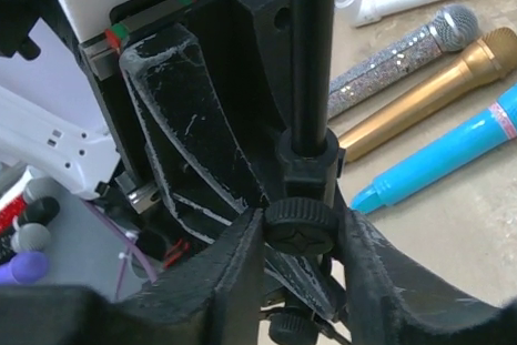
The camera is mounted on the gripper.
which direction should the gripper slide sideways so it gets closer to the silver glitter microphone @ (442, 37)? right
What 3D move in camera directions (left/right, up/down, forward/back) takes the silver glitter microphone @ (442, 37) to the position of the gold microphone @ (487, 61)? I need it in centimetres. Positive means right and up and forward. (3, -3, -5)
